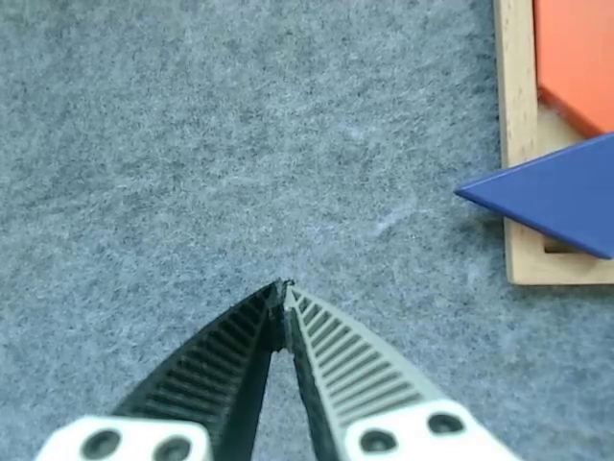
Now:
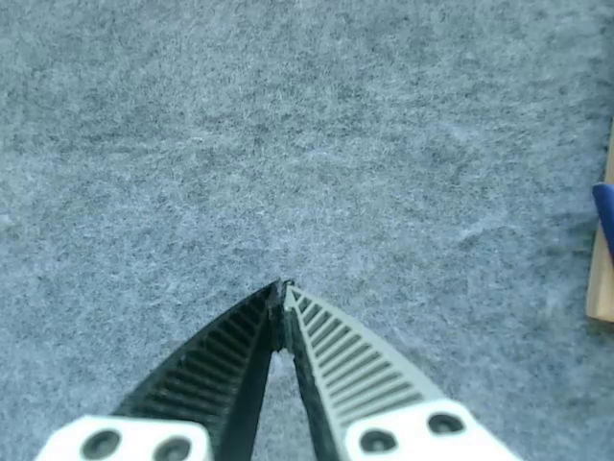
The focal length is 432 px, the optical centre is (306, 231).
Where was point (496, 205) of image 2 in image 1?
[405, 193]
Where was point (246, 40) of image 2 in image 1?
[147, 84]
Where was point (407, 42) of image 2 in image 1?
[294, 55]
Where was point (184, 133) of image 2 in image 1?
[108, 183]
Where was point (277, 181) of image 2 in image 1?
[201, 212]
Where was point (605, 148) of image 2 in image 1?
[496, 118]
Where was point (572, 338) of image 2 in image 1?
[500, 306]
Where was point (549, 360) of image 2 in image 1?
[483, 331]
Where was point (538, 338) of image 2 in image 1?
[469, 312]
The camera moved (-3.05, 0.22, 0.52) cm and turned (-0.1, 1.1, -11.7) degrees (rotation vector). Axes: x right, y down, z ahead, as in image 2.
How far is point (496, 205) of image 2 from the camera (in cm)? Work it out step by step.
In image 1: (405, 193)
Lens distortion: small
With the camera's turn undone = (405, 193) rotated by (0.1, -1.1, 11.7) degrees = (402, 212)
Disparity in x = 402 - 496 = -94 px
Pixels from centre = 402 - 306 = 96 px
Depth = (focal length * move right - pixels from centre * move ahead) / disparity = (432 * (-3.05) - 96 * 0.52) / (-94) = (-1317.6 - 49.92) / (-94) = -1367.52 / (-94) = 14.5 cm
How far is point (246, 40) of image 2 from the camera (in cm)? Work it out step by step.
In image 1: (147, 84)
Lens distortion: small
With the camera's turn undone = (147, 84) rotated by (0.1, -1.1, 11.7) degrees = (171, 52)
Disparity in x = 171 - 246 = -75 px
Pixels from centre = 171 - 306 = -135 px
Depth = (focal length * move right - pixels from centre * move ahead) / disparity = (432 * (-3.05) - (-135) * 0.52) / (-75) = (-1317.6 - (-70.2)) / (-75) = -1247.4 / (-75) = 16.6 cm
